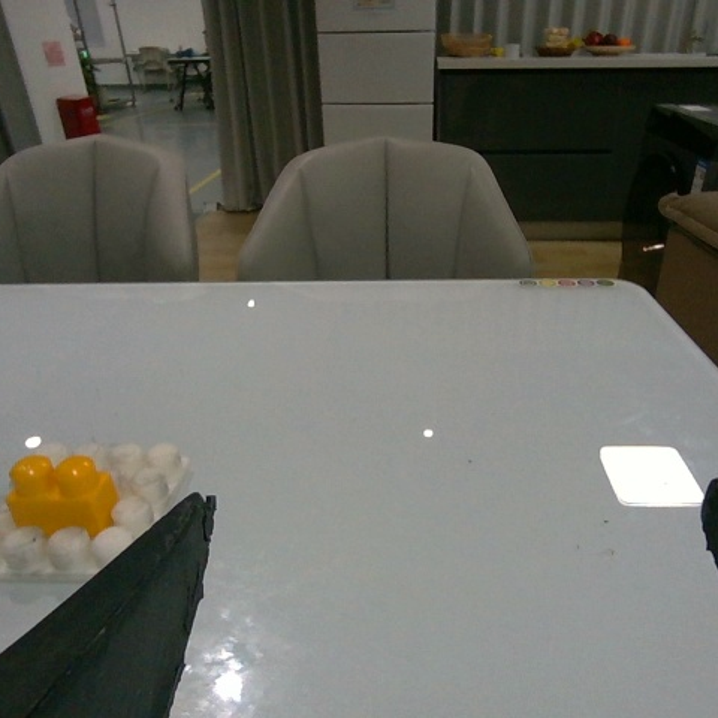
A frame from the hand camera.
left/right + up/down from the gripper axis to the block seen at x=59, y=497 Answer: left: 23.7 centimetres, down: 21.8 centimetres
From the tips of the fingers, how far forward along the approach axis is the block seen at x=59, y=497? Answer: approx. 23.7 centimetres
